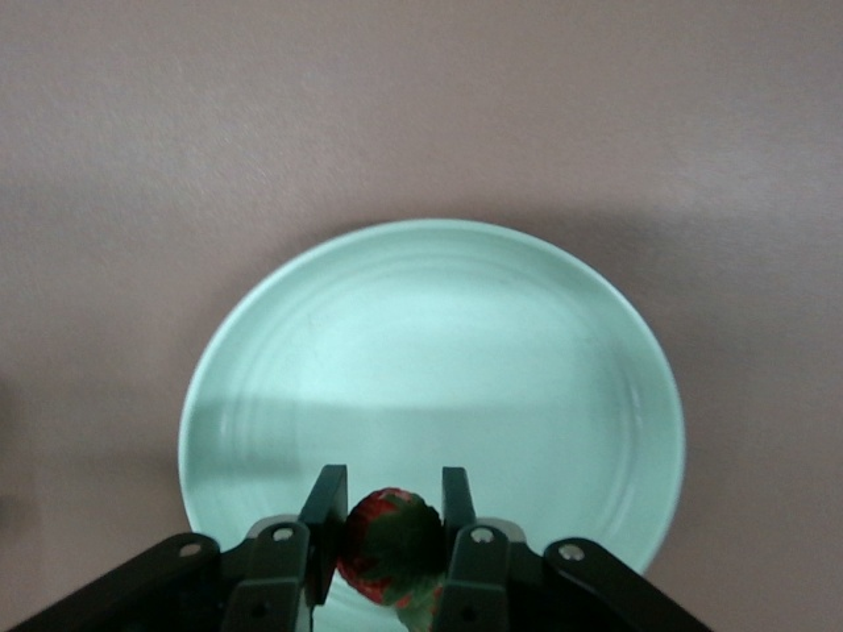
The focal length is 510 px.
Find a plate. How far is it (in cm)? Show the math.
Position in the image: (414, 348)
Edges: (193, 376), (678, 402)
Size in pixels = √((678 − 193)² + (402 − 376)²) = 486 px
Real size ≈ 18.5 cm
Distance from the camera = focal length × real size / size in pixels = 510 × 18.5 / 486 = 19.4 cm
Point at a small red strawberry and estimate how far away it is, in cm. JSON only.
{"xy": [390, 560], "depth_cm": 13.6}
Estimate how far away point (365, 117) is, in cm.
19.5
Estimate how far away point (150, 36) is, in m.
0.186
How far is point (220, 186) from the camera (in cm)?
19.9
